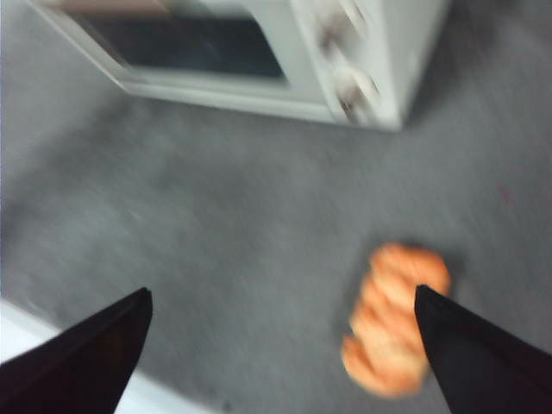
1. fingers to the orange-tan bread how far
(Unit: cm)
About 17.2cm.
